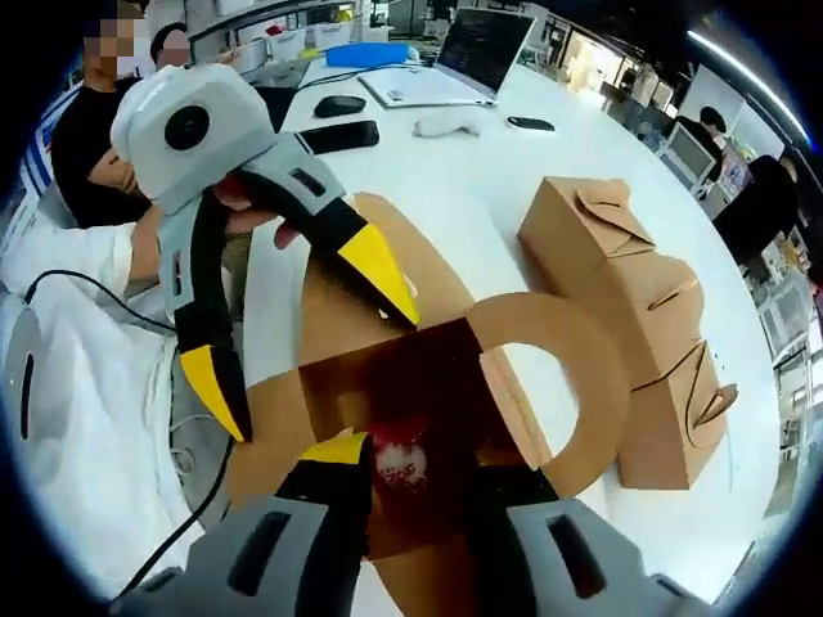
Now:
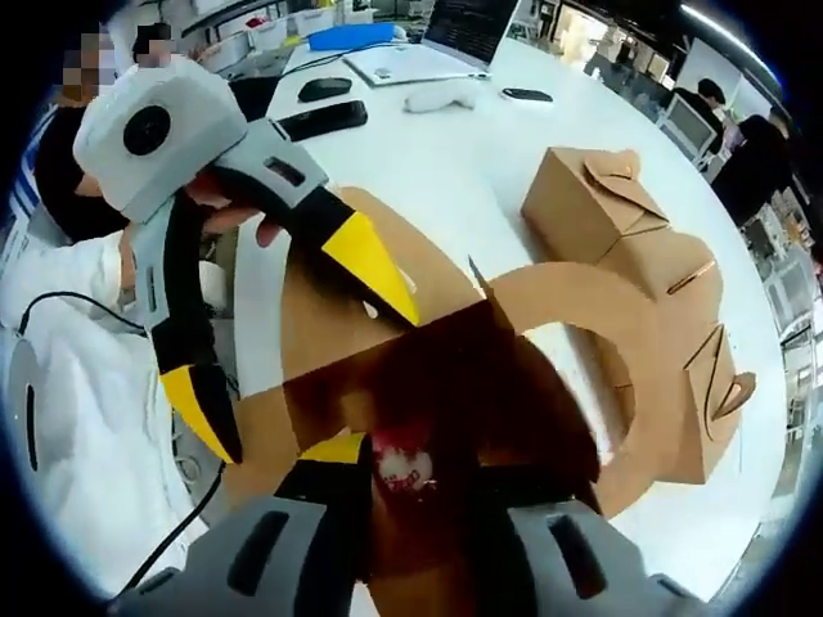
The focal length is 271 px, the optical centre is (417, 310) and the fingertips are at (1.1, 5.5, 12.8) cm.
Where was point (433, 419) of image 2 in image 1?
[429, 412]
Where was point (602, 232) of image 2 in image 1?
[590, 254]
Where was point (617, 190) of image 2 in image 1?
[606, 217]
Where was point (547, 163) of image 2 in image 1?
[542, 191]
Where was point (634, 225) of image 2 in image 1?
[620, 248]
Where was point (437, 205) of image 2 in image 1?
[441, 223]
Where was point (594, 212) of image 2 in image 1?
[583, 236]
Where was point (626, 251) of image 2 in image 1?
[611, 271]
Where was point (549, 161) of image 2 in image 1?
[544, 189]
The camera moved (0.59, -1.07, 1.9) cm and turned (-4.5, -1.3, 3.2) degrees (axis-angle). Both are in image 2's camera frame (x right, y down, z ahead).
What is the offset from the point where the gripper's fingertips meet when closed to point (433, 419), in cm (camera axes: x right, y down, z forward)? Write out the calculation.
Same point in image 1: (429, 412)
Lens distortion: small
Without the rotation = (429, 412) rotated by (4.5, 1.3, -3.2) degrees = (440, 388)
Disparity in y = 388 - 419 = -31 px
Pixels from centre = 388 - 310 = 78 px
Depth = (focal length * move down - pixels from centre * move ahead) / disparity = (271 * (-1.07) - 78 * 1.9) / (-31) = (-289.97 - 148.2) / (-31) = -438.17 / (-31) = 14.1 cm
Right of the camera ≈ 0.8 cm
Down from the camera ≈ 6.0 cm
From the fingertips = (right, down, depth) - fingertips = (0.8, 6.0, 14.1) - (1.1, 5.5, 12.8) = (-0.3, 0.5, 1.3) cm
Between the fingers? maybe
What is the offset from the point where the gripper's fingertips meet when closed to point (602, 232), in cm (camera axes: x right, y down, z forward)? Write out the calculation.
Same point in image 1: (590, 254)
Lens distortion: too large to triangulate
Depth ≈ 15.1 cm
Right of the camera ≈ 12.9 cm
Down from the camera ≈ -5.5 cm
From the fingertips = (right, down, depth) - fingertips = (12.9, -5.5, 15.1) - (1.1, 5.5, 12.8) = (11.8, -11.0, 2.3) cm
Between the fingers? no
